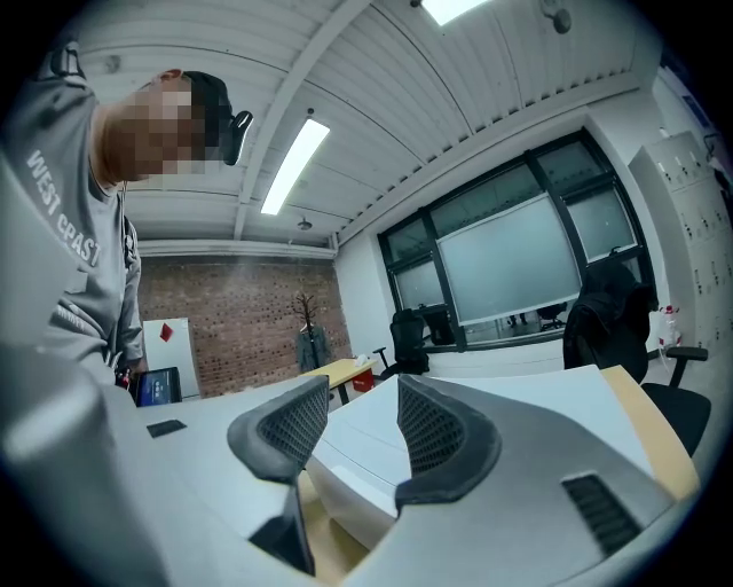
Comparing how far the spot at pixel x=246, y=292 and the spot at pixel x=231, y=362 are from the camera, the farther is the spot at pixel x=246, y=292.
The range from the camera to the spot at pixel x=266, y=349 is 8.1 ft.
The spot at pixel x=387, y=226 and the spot at pixel x=371, y=261 sit about 2.3 ft from each other.
A string stretched from the spot at pixel x=282, y=375 to the spot at pixel x=266, y=349 would measure 1.7 ft.
Along the camera's viewing axis, the spot at pixel x=282, y=375 is 8.2 ft out.
Seen from the camera, the spot at pixel x=371, y=261 lies at a depth of 9.8 ft.
Measured point to point, the spot at pixel x=231, y=362 and the spot at pixel x=246, y=292 are 3.6 ft apart.
The distance between the camera and the spot at pixel x=222, y=276 comes out to 7.5 ft.
